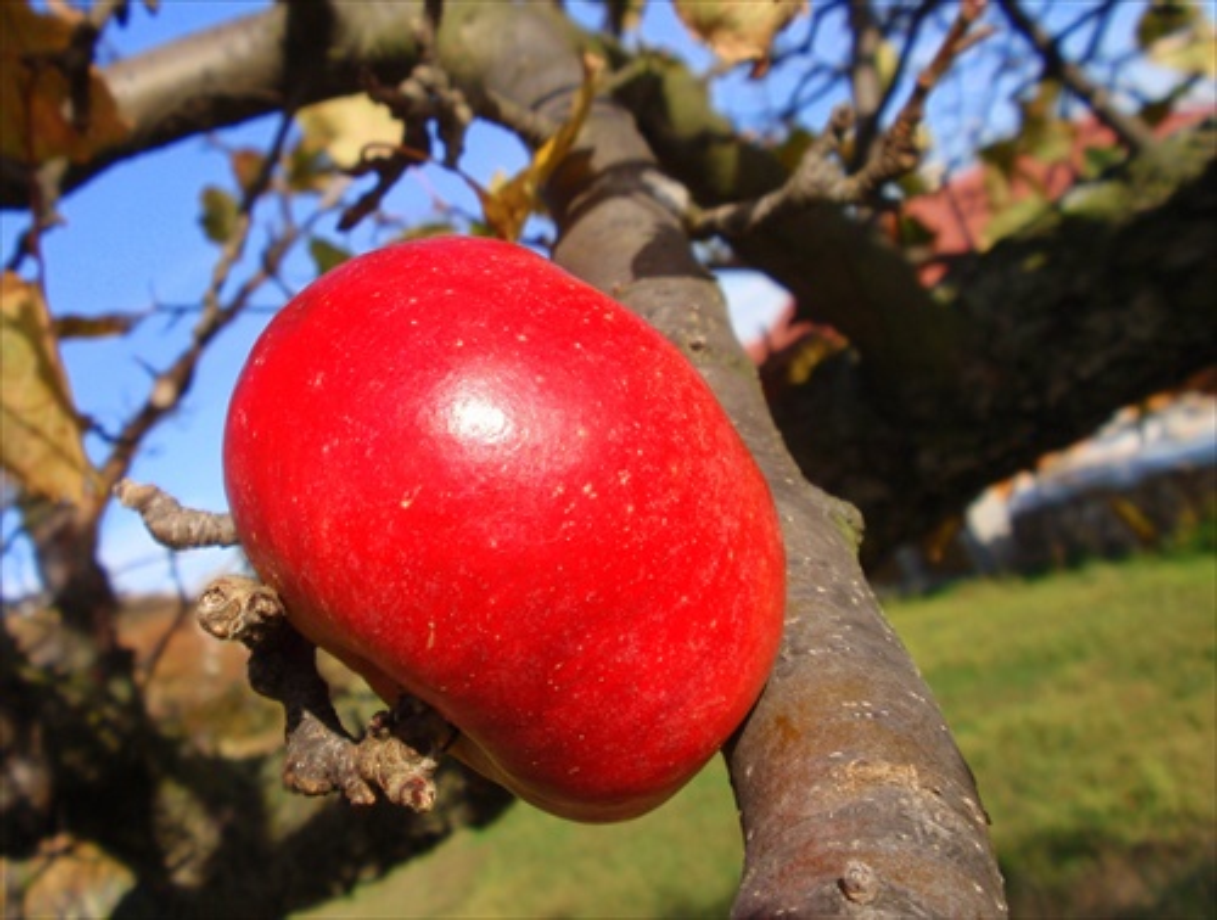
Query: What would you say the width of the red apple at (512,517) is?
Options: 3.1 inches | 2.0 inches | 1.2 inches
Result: 3.1 inches
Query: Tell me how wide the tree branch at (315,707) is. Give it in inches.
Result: 0.4 inches
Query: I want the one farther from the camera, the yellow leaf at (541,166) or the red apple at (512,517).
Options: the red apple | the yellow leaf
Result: the yellow leaf
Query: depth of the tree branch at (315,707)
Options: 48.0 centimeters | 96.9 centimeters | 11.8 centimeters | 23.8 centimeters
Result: 23.8 centimeters
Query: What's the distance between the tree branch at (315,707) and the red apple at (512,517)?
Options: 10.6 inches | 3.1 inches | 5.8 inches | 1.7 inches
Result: 1.7 inches
